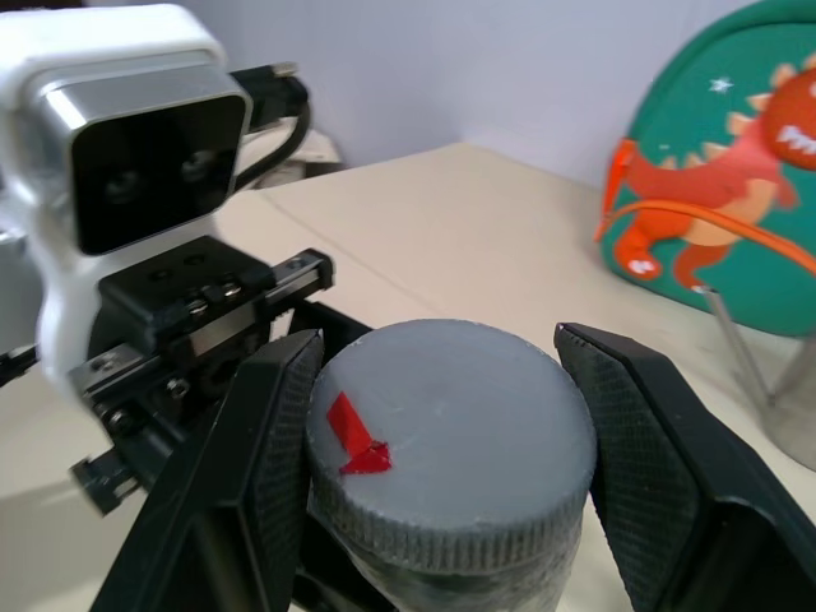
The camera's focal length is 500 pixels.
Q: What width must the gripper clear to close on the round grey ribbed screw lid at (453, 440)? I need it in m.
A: Looks like 0.044m.
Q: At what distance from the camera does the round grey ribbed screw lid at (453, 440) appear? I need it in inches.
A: Around 3.0in.
